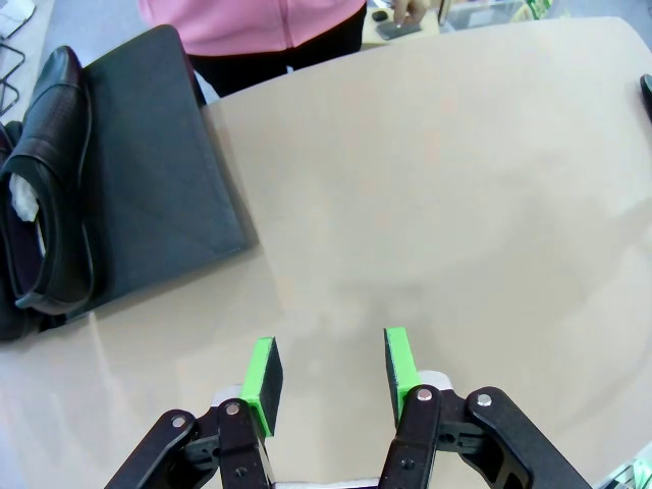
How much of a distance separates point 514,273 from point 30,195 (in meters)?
0.472

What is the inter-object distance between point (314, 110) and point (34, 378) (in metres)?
0.501

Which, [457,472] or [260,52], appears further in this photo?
[260,52]

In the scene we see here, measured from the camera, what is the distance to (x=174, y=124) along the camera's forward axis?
307mm

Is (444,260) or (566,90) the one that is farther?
(566,90)

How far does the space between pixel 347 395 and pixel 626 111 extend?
0.530 metres

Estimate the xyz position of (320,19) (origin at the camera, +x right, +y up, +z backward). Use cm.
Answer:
(-1.2, 37.0, -51.6)

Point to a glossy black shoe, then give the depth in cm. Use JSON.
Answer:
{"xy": [56, 183], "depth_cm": 23.7}

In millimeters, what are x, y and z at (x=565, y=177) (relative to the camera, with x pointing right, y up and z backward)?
(278, 84, -365)

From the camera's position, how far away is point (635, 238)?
343 millimetres

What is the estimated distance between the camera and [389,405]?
33.1cm

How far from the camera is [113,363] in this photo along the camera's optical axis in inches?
14.07

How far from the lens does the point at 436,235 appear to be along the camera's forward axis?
36.2 centimetres

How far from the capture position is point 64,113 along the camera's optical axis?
261 mm

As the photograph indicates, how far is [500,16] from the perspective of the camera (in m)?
1.341

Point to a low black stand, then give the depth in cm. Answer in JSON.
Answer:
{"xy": [154, 195], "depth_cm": 30.9}

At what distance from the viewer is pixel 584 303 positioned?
13.18 inches

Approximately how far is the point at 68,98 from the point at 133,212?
0.133 meters

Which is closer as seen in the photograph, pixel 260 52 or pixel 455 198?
pixel 455 198
